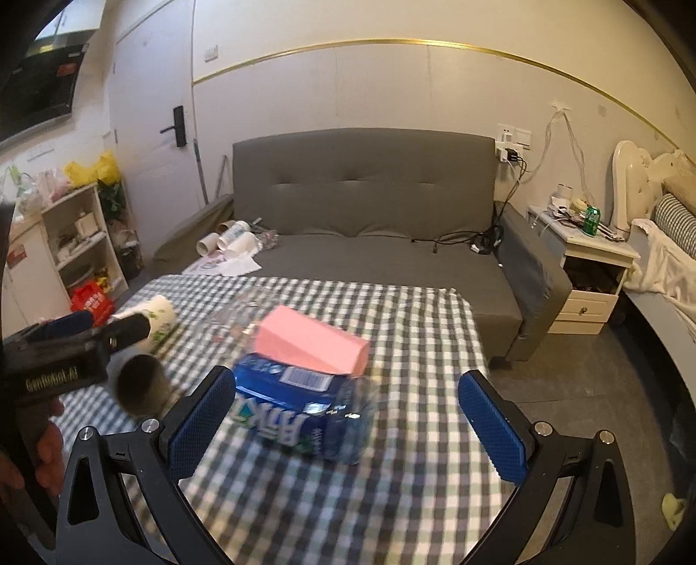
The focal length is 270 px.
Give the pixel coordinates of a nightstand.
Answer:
(596, 270)

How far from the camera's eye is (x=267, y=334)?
0.237 meters

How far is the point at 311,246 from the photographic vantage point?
1.014 m

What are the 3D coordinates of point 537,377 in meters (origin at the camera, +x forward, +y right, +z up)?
(0.776, 0.702, -0.320)

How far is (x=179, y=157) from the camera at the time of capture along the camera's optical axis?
3.934 ft

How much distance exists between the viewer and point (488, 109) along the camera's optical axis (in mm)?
808

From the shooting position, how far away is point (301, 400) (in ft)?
0.545

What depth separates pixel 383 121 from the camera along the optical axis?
949 mm

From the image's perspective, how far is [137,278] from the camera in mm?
1558

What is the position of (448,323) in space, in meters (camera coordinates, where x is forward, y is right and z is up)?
(0.321, 0.127, -0.040)

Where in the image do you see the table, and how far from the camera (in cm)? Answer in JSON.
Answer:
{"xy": [413, 330], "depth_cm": 31.5}

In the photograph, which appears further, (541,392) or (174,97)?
(174,97)

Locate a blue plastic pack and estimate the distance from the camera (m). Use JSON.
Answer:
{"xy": [300, 406], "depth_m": 0.163}

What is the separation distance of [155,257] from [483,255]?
47.62 inches

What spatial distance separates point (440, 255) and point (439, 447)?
808mm

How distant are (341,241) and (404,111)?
61.9cm

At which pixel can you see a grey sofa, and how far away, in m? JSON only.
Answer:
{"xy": [370, 208], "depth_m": 1.037}

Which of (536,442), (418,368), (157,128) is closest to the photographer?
(536,442)

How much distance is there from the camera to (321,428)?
15.5cm

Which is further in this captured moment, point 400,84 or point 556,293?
point 400,84

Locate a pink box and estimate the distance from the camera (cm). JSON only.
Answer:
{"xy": [311, 341], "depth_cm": 23.1}

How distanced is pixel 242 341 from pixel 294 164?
3.127 feet
